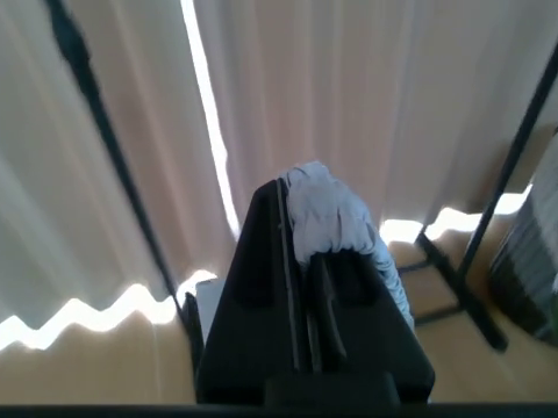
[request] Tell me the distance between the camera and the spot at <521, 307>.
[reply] 943 mm
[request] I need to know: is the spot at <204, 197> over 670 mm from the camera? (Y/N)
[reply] Y
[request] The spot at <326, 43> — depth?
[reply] 752 mm
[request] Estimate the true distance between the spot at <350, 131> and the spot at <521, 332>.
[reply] 676 mm
